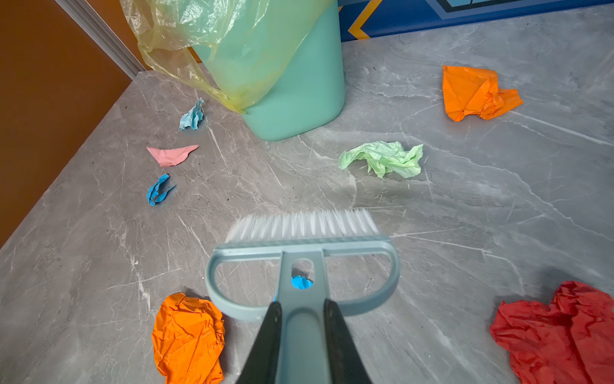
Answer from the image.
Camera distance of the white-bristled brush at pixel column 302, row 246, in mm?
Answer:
approximately 116 millimetres
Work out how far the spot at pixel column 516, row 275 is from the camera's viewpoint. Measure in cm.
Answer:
approximately 24.0 centimetres
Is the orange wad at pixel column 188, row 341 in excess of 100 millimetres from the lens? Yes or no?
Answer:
yes
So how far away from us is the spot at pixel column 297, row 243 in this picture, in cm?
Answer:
approximately 11.8 centimetres
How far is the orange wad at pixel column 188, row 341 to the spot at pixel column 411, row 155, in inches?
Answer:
approximately 13.5 inches
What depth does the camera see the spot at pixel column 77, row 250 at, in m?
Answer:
approximately 0.423 metres
